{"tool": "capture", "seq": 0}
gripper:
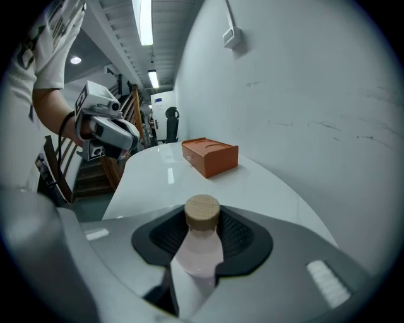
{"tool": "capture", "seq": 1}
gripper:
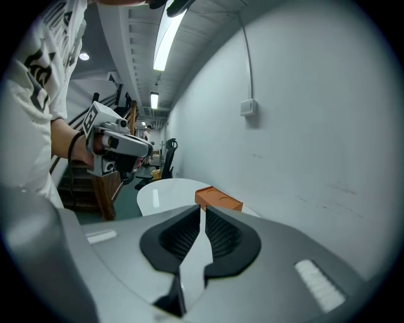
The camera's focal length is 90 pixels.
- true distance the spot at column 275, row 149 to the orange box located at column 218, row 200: 39.7 cm.
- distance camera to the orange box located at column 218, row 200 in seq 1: 49.7 cm.
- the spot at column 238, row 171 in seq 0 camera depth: 32.4 cm.
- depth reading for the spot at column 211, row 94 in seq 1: 87.9 cm.
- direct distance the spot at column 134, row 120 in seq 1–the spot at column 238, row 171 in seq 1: 344.8 cm.
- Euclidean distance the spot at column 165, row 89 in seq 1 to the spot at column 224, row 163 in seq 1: 303.4 cm.
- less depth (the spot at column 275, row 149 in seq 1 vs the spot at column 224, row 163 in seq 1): The spot at column 275, row 149 in seq 1.
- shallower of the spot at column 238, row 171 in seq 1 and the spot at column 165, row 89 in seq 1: The spot at column 238, row 171 in seq 1.
